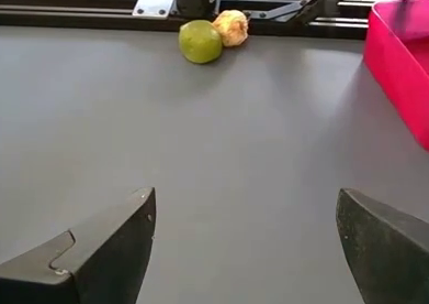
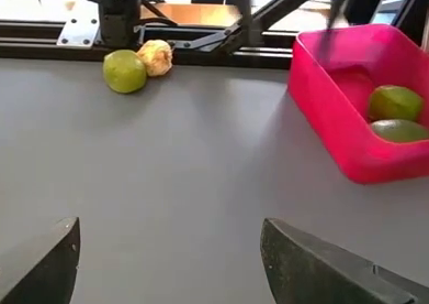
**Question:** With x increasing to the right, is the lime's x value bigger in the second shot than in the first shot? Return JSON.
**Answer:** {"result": "no"}

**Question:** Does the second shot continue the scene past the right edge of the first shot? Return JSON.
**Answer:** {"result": "yes"}

